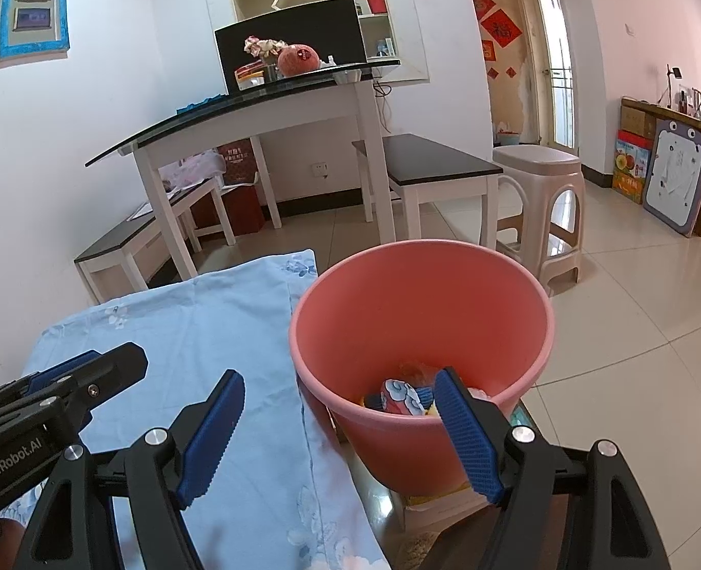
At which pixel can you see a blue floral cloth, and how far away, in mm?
[221, 333], 325 millimeters

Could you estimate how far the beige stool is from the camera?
795 millimeters

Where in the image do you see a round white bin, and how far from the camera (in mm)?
I can't see the round white bin here.

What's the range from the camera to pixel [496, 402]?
163 millimeters

